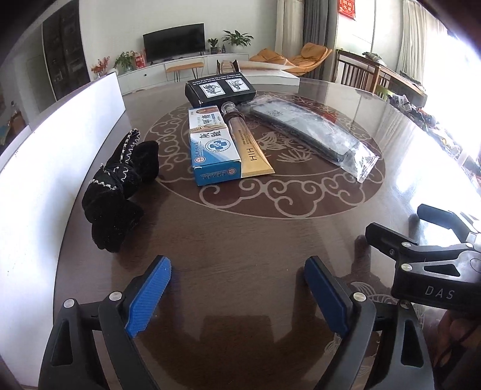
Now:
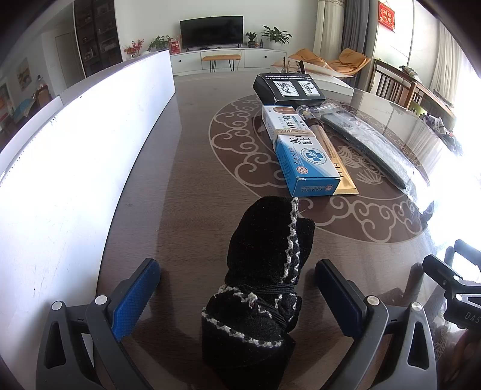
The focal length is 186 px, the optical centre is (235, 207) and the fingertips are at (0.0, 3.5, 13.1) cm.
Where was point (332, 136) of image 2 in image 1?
[258, 125]
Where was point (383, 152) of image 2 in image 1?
[314, 130]
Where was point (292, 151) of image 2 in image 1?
[196, 146]
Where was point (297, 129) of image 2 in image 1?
[210, 125]
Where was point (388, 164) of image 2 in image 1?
[318, 140]
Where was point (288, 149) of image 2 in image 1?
[194, 144]
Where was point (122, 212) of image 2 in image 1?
[75, 219]
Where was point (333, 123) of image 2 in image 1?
[261, 113]
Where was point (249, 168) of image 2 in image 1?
[167, 168]
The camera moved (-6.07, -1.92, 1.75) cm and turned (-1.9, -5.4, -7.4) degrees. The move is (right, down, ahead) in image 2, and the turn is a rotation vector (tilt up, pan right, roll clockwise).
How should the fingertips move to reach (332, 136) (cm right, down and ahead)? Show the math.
In image 1: (258, 125)
Lens distortion: too large to triangulate
Depth by eye ≈ 21.3 cm
Right of the camera ≈ 13.1 cm
Down from the camera ≈ -9.6 cm
Offset = (right, down, depth) - fingertips = (13.1, -9.6, 21.3) - (0.0, 3.5, 13.1) = (13.1, -13.1, 8.2) cm
If I closed now, would that point be between the fingertips? no
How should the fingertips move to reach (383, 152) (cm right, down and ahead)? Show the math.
In image 1: (314, 130)
Lens distortion: too large to triangulate
Depth by eye ≈ 18.0 cm
Right of the camera ≈ 19.7 cm
Down from the camera ≈ -7.3 cm
Offset = (right, down, depth) - fingertips = (19.7, -7.3, 18.0) - (0.0, 3.5, 13.1) = (19.7, -10.8, 4.9) cm
If I closed now, would that point be between the fingertips? no
